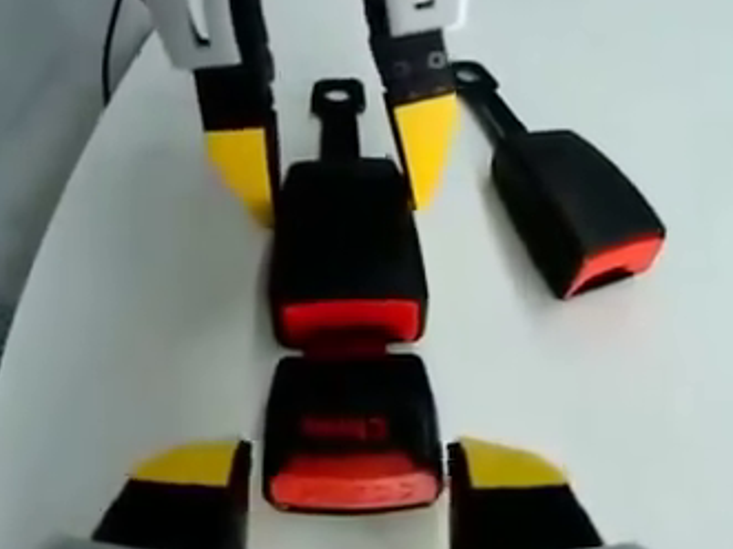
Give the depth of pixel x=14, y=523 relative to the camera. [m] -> 0.115 metres
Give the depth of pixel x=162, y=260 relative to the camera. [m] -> 0.178 metres
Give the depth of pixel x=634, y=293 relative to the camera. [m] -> 0.173 metres
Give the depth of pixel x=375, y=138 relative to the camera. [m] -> 0.217 metres
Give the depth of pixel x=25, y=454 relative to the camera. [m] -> 0.130 metres
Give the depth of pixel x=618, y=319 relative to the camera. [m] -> 0.167 metres
